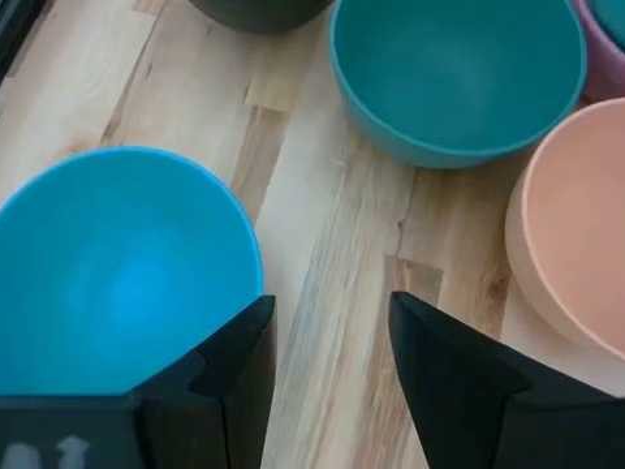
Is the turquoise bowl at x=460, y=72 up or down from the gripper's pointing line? up
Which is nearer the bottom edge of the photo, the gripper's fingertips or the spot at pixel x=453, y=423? the spot at pixel x=453, y=423
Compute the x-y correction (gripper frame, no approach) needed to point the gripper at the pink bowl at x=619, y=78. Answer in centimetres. right 19.9cm; up 6.0cm
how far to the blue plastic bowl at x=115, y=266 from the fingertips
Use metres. roughly 0.205m
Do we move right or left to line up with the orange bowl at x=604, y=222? right
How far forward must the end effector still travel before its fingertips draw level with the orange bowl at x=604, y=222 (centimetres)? roughly 17.9cm
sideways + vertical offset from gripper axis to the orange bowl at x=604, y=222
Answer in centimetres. right 20.5cm; down 3.2cm
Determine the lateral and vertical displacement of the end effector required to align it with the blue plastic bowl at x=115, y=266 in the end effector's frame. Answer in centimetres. left 12.5cm; down 5.5cm
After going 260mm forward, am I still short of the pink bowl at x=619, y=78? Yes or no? no
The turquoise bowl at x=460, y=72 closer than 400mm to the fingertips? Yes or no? yes
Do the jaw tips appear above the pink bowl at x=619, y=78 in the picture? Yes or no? no
